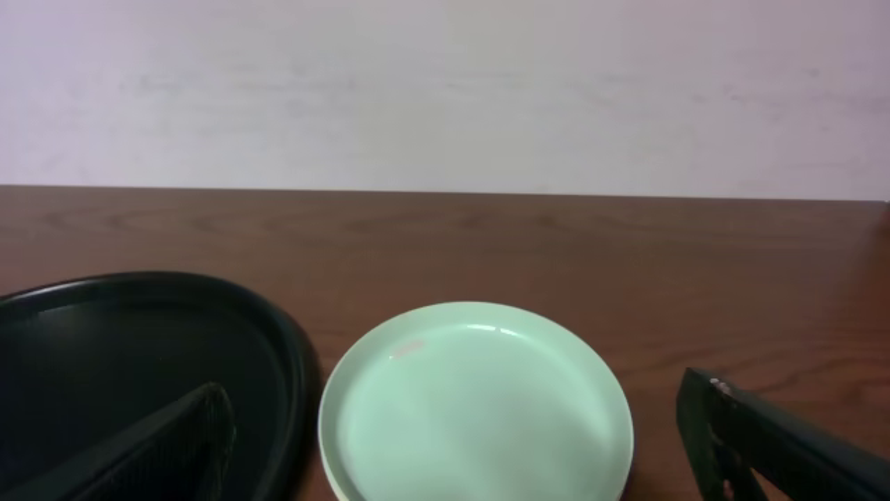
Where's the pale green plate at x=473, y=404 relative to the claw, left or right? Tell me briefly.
Pretty sure it's right.

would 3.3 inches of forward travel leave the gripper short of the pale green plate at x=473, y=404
yes

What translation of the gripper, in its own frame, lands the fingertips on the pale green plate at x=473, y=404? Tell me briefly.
Go 0.8 inches right, 5.7 inches down and 6.1 inches forward.

